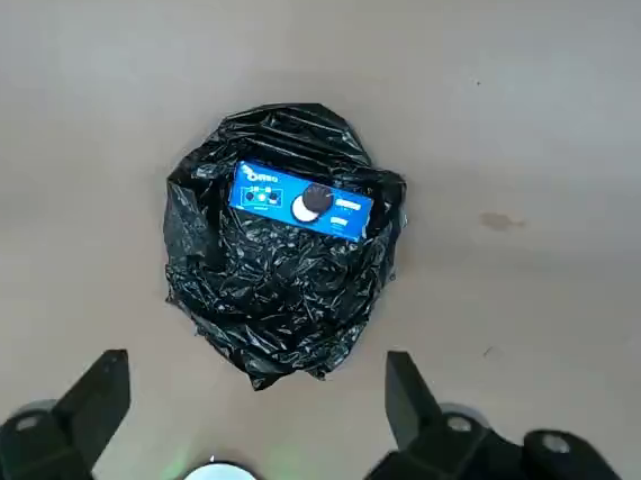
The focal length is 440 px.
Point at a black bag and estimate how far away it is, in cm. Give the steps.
Pixel: (282, 295)
Opposite edges: (196, 325), (367, 155)
Apparent size = √((367 − 196)² + (325 − 155)²) = 241 px
Real size ≈ 32.9 cm
Depth = focal length × real size / apparent size = 440 × 32.9 / 241 = 60.1 cm
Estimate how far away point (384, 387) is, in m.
0.69
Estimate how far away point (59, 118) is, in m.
0.60
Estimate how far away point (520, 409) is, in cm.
69.0
